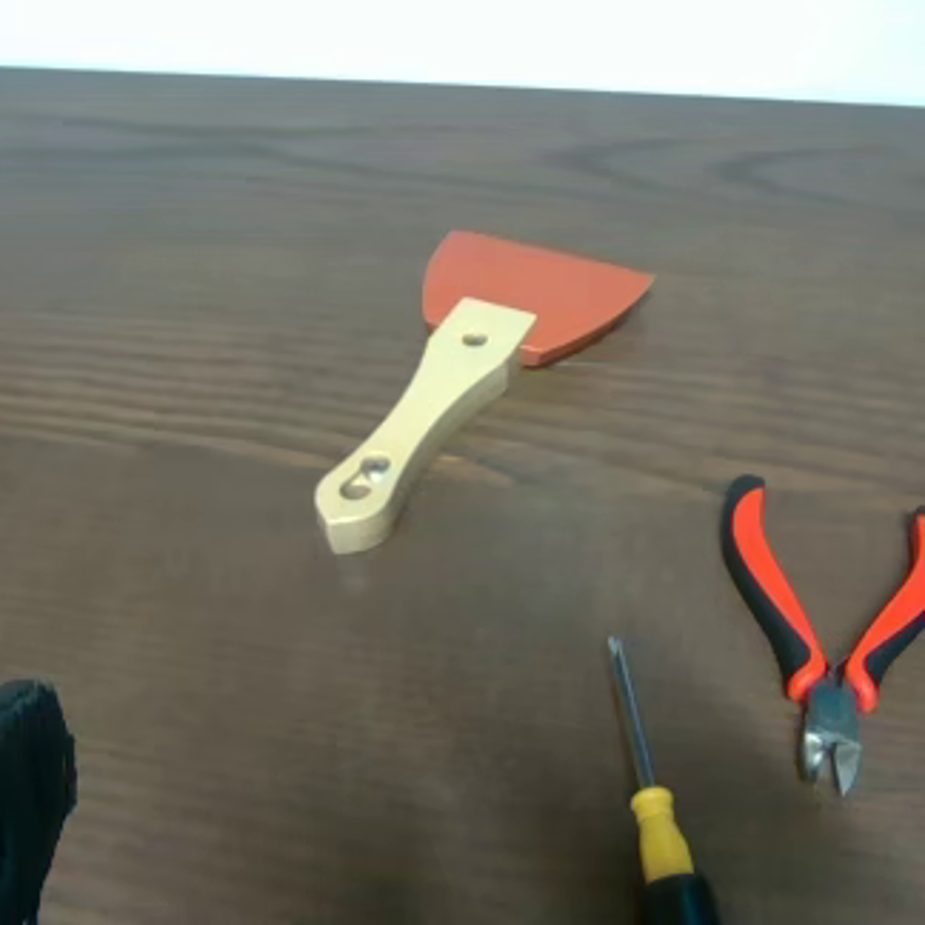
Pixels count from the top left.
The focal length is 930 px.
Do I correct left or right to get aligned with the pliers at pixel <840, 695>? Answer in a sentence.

To center on the pliers at pixel <840, 695>, the arm must translate right.

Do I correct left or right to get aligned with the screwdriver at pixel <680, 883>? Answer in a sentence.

To center on the screwdriver at pixel <680, 883>, the arm must translate right.

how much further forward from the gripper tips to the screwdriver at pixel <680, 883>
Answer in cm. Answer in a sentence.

The remaining forward travel before the fingers are even with the screwdriver at pixel <680, 883> is 7.1 centimetres.

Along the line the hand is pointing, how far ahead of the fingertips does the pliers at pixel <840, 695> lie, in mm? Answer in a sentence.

The axial distance from the jaws to the pliers at pixel <840, 695> is 123 millimetres.

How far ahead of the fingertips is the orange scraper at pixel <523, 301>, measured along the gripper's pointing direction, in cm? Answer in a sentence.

For the fingertips to be even with the orange scraper at pixel <523, 301>, the arm must advance 29.7 centimetres.

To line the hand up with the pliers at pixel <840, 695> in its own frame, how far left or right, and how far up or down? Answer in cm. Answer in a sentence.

Aligning the claw with the pliers at pixel <840, 695> in the gripper's frame takes 8.7 centimetres right and 10.8 centimetres down.

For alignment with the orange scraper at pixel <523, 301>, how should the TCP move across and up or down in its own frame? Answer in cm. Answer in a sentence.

The sideways and vertical offset from the gripper's axis to the orange scraper at pixel <523, 301> is 0.1 centimetres left and 5.6 centimetres down.

